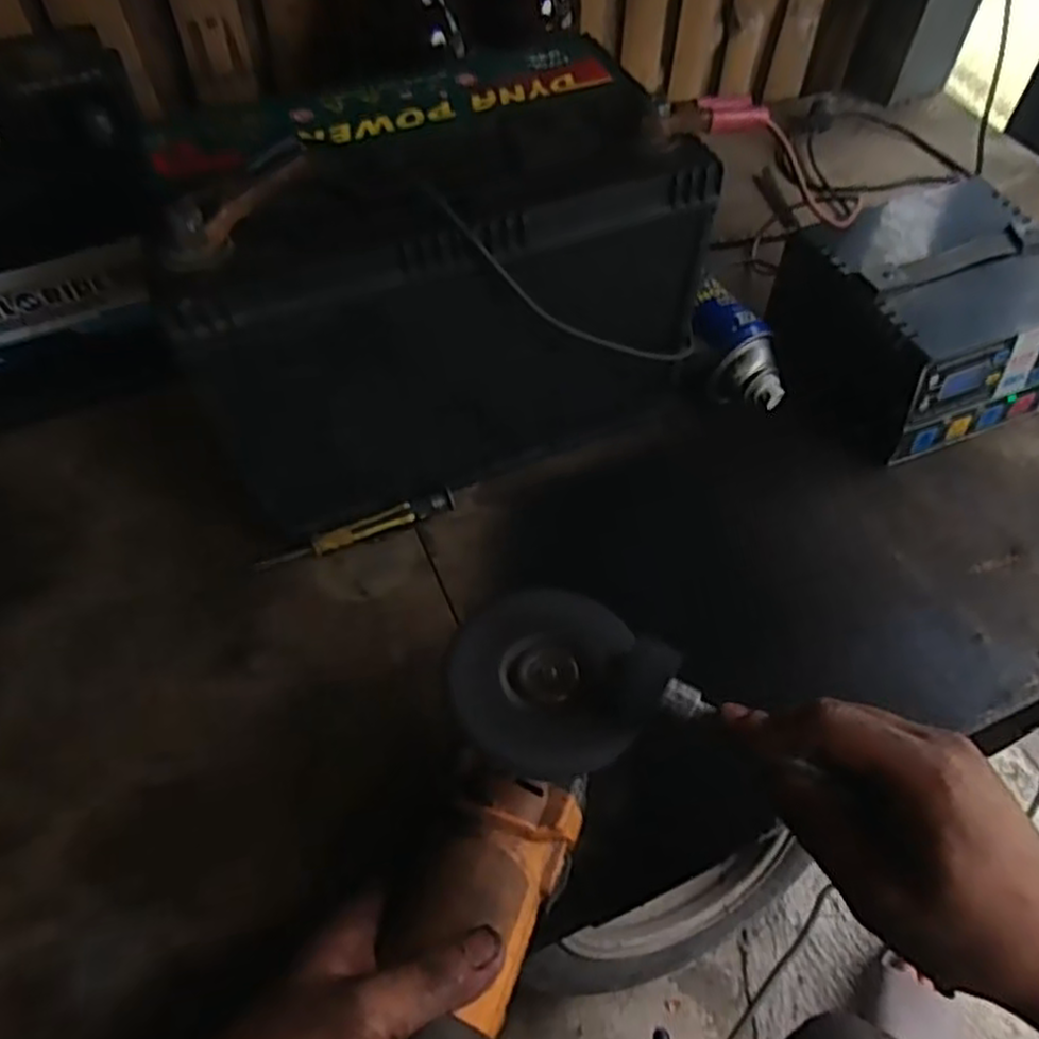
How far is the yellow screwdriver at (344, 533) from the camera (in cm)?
51.8
